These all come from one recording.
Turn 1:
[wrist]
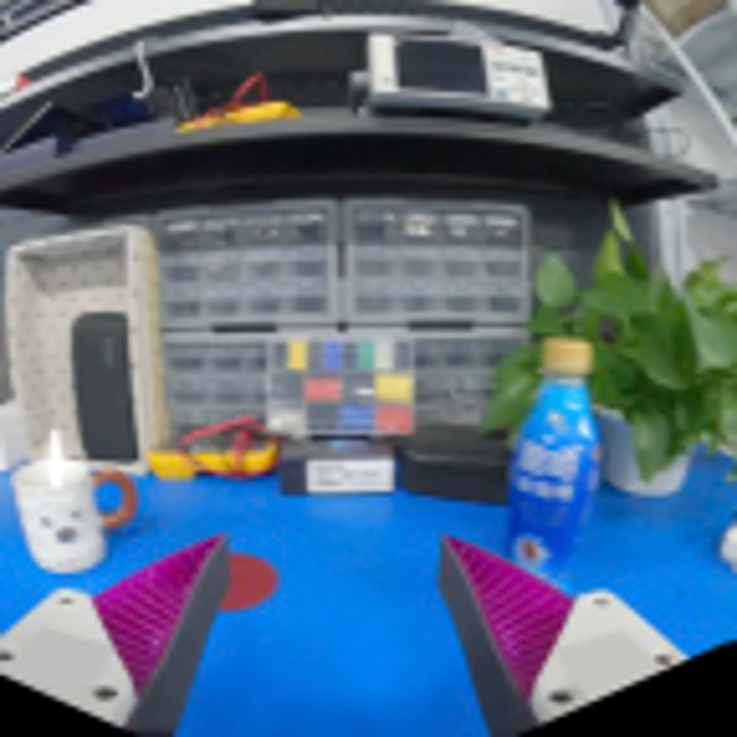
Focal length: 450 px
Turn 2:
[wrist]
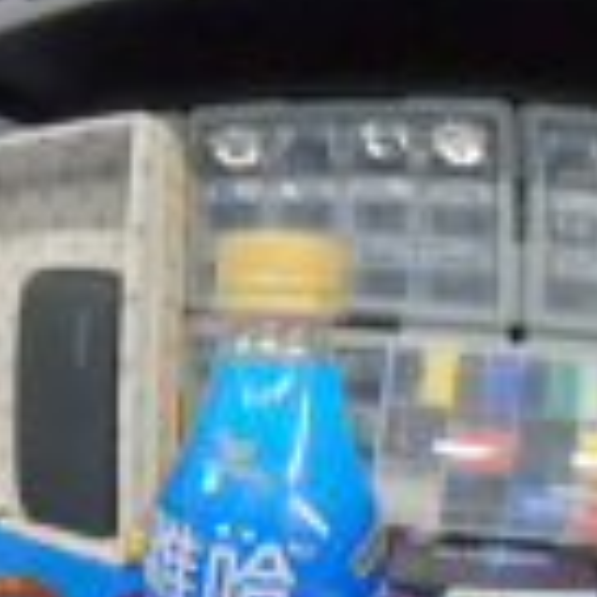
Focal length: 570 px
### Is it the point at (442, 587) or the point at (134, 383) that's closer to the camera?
The point at (442, 587).

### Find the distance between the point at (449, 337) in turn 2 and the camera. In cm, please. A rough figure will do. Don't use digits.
Forty-four centimetres.

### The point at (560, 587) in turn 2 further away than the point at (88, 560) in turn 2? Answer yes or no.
No.

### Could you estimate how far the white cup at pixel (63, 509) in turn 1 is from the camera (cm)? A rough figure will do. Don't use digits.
Thirty-one centimetres.

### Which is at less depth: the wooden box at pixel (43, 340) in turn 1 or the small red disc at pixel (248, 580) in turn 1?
The small red disc.

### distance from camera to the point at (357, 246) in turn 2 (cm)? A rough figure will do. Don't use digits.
Forty-six centimetres.

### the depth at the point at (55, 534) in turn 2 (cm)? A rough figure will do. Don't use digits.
Forty-two centimetres.

